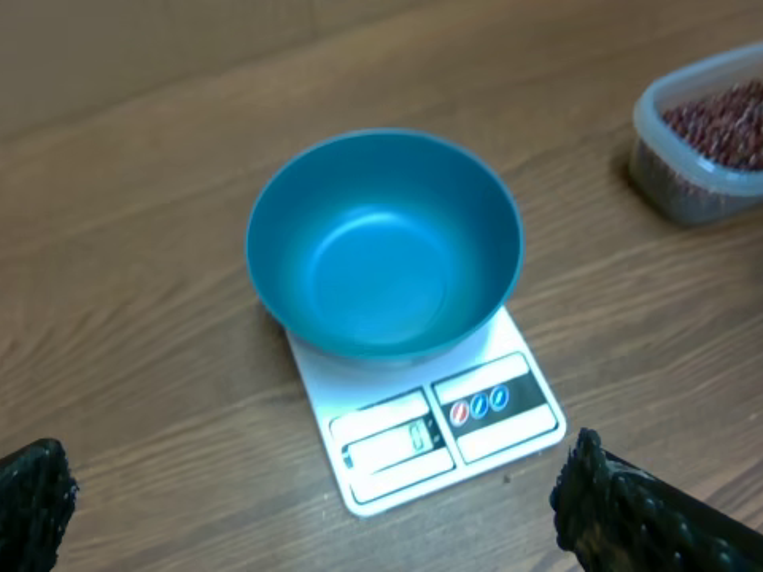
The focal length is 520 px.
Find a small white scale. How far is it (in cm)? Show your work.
Position in the image: (429, 420)
Opposite edges: (320, 429), (531, 355)
Apparent span = sqrt((531 - 320)^2 + (429 - 355)^2) = 224 px
Actual span: about 15.3 cm
Depth = focal length * actual span / apparent span = 520 * 15.3 / 224 = 35.5 cm
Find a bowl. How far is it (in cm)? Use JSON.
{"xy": [383, 239], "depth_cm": 38.9}
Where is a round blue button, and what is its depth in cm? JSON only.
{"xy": [501, 394], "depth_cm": 34.5}
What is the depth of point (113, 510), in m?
0.346
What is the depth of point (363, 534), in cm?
32.6
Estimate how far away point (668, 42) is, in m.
0.530
